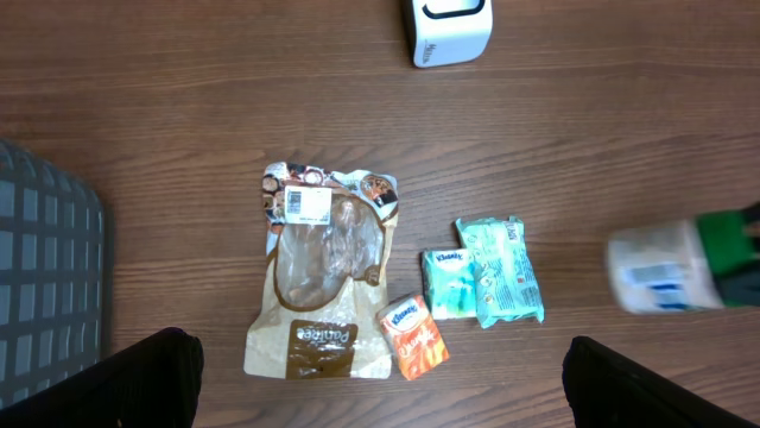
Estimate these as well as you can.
From the middle of the image, which direction, left or right, should a sideways sweep go so that it reaches the border having never met the grey gridded basket located at (51, 207)?
Answer: right
To centre the grey gridded basket located at (51, 207) in the photo, should the grey gridded basket located at (51, 207) be slid left or right, as seen from the camera?
Answer: right
